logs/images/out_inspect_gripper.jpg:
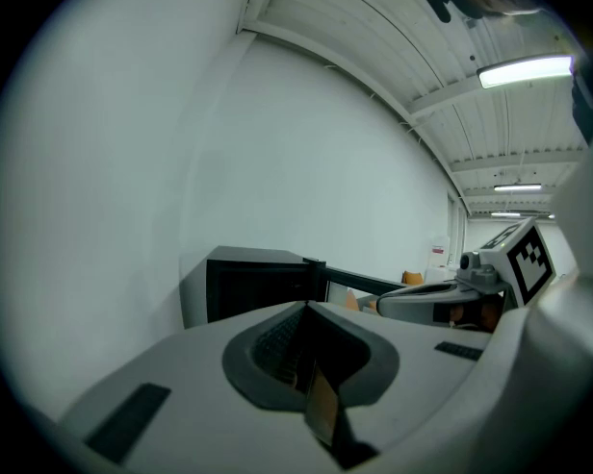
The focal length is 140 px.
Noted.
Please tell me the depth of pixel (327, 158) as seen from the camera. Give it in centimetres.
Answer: 92.2 cm
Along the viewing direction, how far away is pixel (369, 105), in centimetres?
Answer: 109.2 cm
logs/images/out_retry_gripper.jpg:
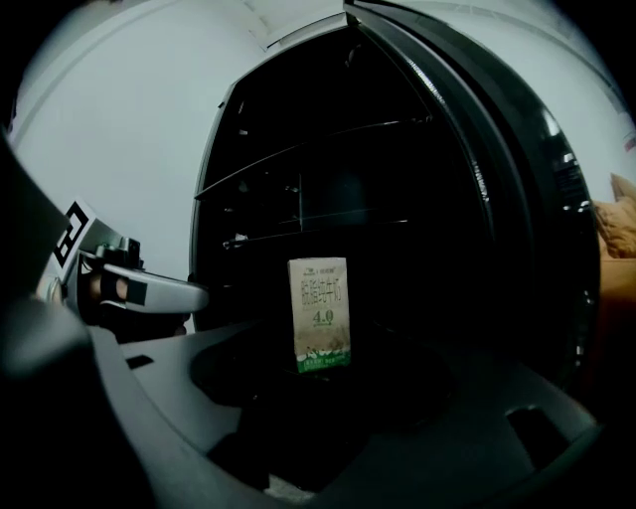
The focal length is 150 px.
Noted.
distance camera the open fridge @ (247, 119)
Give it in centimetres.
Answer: 28.0 cm
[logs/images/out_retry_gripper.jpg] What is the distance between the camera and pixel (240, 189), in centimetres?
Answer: 19.2 cm
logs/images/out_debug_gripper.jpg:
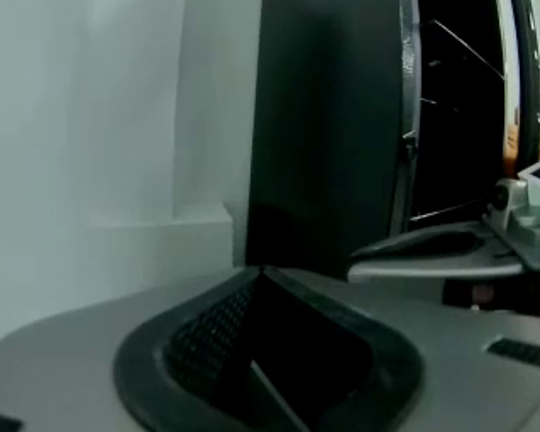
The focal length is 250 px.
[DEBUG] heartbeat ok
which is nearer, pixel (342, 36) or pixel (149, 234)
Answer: pixel (342, 36)
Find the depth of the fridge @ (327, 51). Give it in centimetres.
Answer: 28.7 cm
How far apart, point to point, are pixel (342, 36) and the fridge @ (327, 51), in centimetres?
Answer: 3.2 cm
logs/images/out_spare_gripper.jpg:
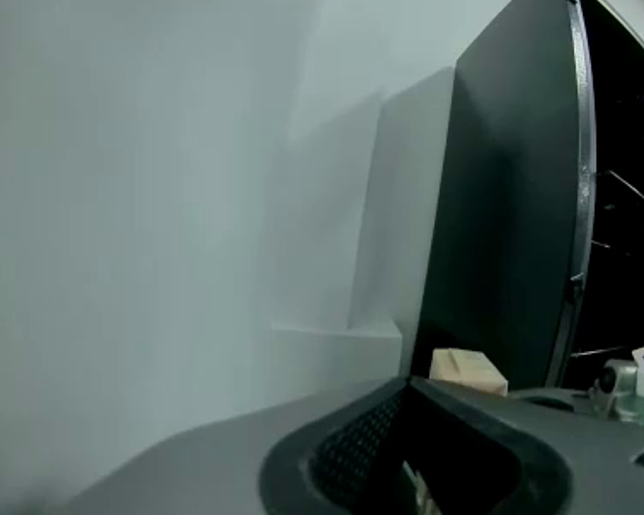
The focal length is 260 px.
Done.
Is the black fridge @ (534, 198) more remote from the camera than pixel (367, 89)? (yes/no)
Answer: no
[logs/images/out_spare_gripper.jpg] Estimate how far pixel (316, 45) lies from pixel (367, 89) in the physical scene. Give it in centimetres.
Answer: 13.9 cm
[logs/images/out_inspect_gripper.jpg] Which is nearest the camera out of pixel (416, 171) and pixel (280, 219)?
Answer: pixel (280, 219)
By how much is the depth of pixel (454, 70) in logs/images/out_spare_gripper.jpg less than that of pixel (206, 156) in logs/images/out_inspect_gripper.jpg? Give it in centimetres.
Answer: 13.4 cm
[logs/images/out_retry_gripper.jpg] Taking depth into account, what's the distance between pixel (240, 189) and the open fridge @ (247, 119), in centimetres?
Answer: 25.9 cm
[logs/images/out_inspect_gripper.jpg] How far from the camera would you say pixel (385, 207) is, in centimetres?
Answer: 119.9 cm
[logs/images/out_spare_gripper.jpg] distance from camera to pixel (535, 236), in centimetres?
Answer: 22.9 cm
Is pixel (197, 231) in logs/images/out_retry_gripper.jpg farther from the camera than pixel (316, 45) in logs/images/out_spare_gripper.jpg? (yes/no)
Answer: no
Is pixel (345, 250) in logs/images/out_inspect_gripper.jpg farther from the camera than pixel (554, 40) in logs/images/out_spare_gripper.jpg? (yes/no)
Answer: yes
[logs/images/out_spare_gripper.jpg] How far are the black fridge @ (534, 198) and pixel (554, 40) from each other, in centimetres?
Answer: 23.1 cm
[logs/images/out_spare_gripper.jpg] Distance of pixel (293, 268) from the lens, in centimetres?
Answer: 46.2 cm
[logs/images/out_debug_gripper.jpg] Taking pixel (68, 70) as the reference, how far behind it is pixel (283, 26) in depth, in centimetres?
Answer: 9.1 cm
